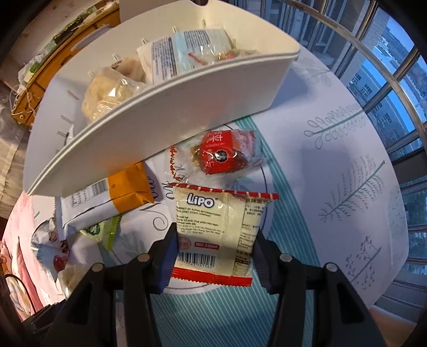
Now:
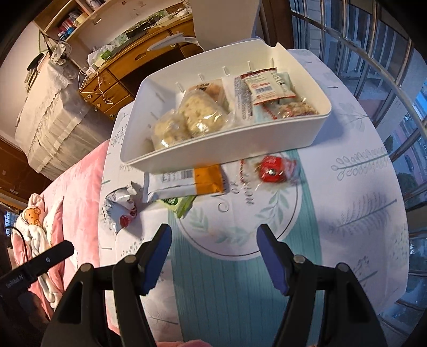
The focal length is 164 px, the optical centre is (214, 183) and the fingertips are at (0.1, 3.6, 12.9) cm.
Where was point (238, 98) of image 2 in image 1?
[156, 62]
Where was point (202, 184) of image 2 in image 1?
[122, 198]
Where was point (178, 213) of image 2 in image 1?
[106, 245]
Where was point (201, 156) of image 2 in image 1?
[109, 154]
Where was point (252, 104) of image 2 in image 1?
[176, 66]
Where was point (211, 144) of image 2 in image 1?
[117, 130]
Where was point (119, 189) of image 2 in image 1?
[41, 225]
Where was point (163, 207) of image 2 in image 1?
[89, 239]
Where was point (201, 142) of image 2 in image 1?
[101, 130]
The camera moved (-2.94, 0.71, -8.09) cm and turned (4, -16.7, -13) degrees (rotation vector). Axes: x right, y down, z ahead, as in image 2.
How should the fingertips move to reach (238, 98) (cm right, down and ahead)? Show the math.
Same point in image 1: (156, 62)
Lens distortion: too large to triangulate
Estimated depth ≈ 22.9 cm
Right of the camera ≈ 3.7 cm
Down from the camera ≈ -13.2 cm
Offset = (right, down, depth) - fingertips = (3.7, -13.2, 22.9) - (0.1, 3.6, 12.9) = (3.6, -16.8, 10.0) cm
Would closing now pinch that exact spot? no
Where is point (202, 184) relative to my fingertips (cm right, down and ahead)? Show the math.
Same point in image 1: (122, 198)
Lens distortion: too large to triangulate
Estimated depth ≈ 23.4 cm
Right of the camera = (x - centre x) * depth / focal length = (202 - 214) * 23.4 / 164 = -1.7 cm
Down from the camera = (y - centre y) * depth / focal length = (184 - 183) * 23.4 / 164 = 0.1 cm
Offset = (right, down, depth) - fingertips = (-1.7, 0.1, 23.4) - (0.1, 3.6, 12.9) = (-1.8, -3.5, 10.5) cm
Would closing now pinch that exact spot? no
